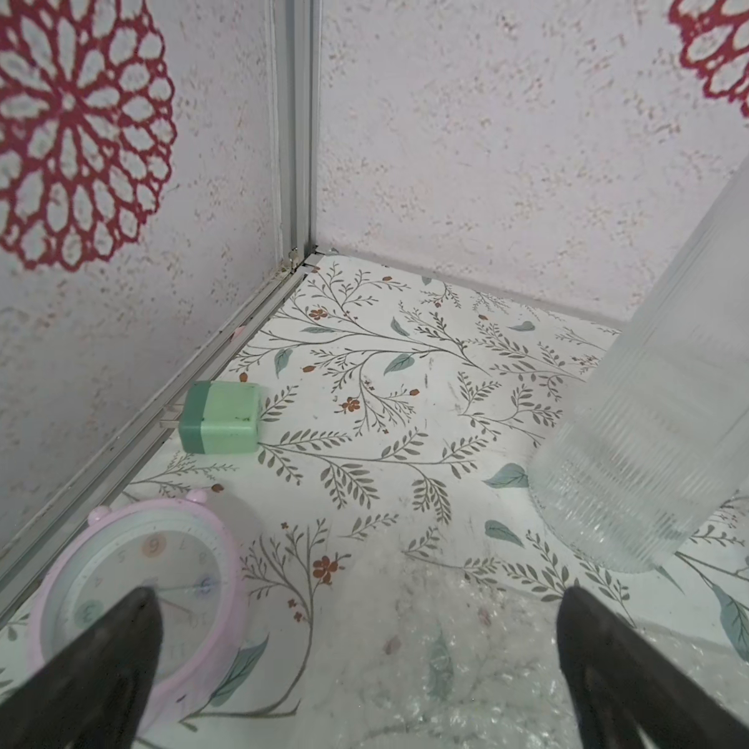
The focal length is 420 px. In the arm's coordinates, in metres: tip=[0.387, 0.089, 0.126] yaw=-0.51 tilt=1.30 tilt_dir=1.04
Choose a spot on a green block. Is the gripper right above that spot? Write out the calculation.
Green block: pixel (216, 427)
Going straight down, the gripper lands at: (348, 723)
Error right in the picture ≈ -0.081 m
Error up in the picture ≈ 0.126 m
Picture right, in the arm's axes = (cos(yaw), sin(yaw)) = (cos(-0.51), sin(-0.51)) = (0.873, -0.488)
Picture up, in the arm's axes = (-sin(yaw), cos(yaw)) = (0.488, 0.873)
Move = error right * picture right + error up * picture up = -0.081 * (0.873, -0.488) + 0.126 * (0.488, 0.873) = (-0.009, 0.150) m
Goal = tip + move = (0.387, 0.089) + (-0.009, 0.150) = (0.378, 0.239) m
Length of the move = sqrt((-0.009)^2 + 0.150^2) = 0.150 m
Lined up (within 0.02 m)? 0.150 >= 0.02, so no
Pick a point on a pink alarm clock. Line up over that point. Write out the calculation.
Pink alarm clock: pixel (163, 544)
Going straight down, the gripper lands at: (348, 723)
Error right in the picture ≈ -0.089 m
Error up in the picture ≈ 0.059 m
Picture right, in the arm's axes = (cos(yaw), sin(yaw)) = (cos(-0.51), sin(-0.51)) = (0.873, -0.488)
Picture up, in the arm's axes = (-sin(yaw), cos(yaw)) = (0.488, 0.873)
Move = error right * picture right + error up * picture up = -0.089 * (0.873, -0.488) + 0.059 * (0.488, 0.873) = (-0.049, 0.095) m
Goal = tip + move = (0.387, 0.089) + (-0.049, 0.095) = (0.338, 0.184) m
Length of the move = sqrt((-0.049)^2 + 0.095^2) = 0.107 m
Lined up already (within 0.02 m)? 0.107 >= 0.02, so no
